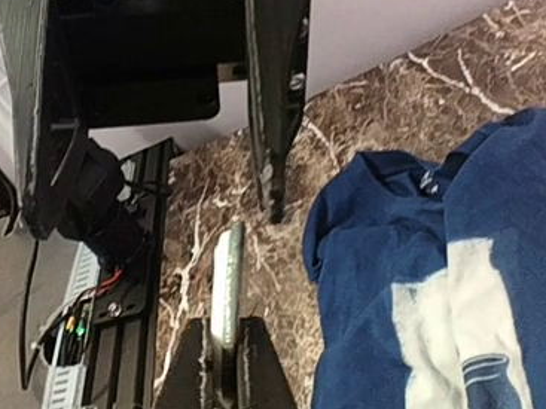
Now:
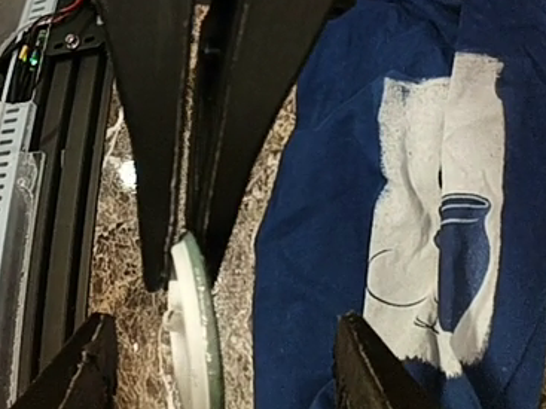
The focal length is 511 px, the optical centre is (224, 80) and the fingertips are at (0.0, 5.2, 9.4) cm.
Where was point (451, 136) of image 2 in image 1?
[459, 313]
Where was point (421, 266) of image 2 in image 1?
out of view
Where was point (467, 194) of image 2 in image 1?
[483, 354]
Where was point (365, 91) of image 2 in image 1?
[377, 300]
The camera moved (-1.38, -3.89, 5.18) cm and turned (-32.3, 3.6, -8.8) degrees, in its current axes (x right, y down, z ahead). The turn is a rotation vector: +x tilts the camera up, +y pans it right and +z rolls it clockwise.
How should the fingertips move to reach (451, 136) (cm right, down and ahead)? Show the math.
Same point in image 1: (459, 313)
Lens distortion: too large to triangulate
Depth by eye ≈ 27.5 cm
Right of the camera ≈ 13.2 cm
Down from the camera ≈ 3.2 cm
From the fingertips = (right, down, depth) - fingertips = (13.2, 3.2, 27.5) - (0.0, 5.2, 9.4) = (13.2, -2.0, 18.1) cm
Would closing now pinch that exact spot? no
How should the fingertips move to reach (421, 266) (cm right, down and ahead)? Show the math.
Same point in image 1: out of view, so can't triangulate
Depth by eye ≈ 27.3 cm
Right of the camera ≈ 11.7 cm
Down from the camera ≈ 11.0 cm
From the fingertips = (right, down, depth) - fingertips = (11.7, 11.0, 27.3) - (0.0, 5.2, 9.4) = (11.7, 5.8, 17.9) cm
Would closing now pinch that exact spot? no
